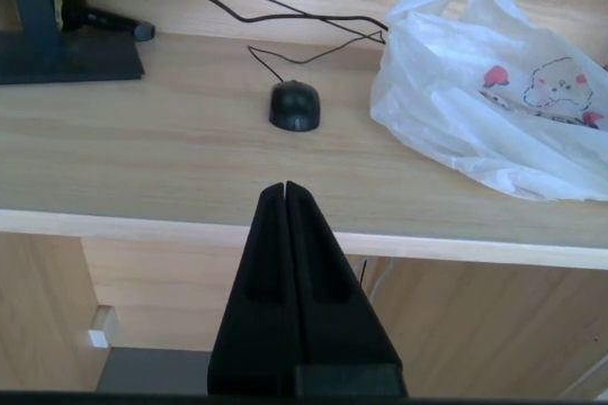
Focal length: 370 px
the mouse at 295,114 width estimate:
0.049 m.
the mouse at 295,114 depth:
0.352 m.
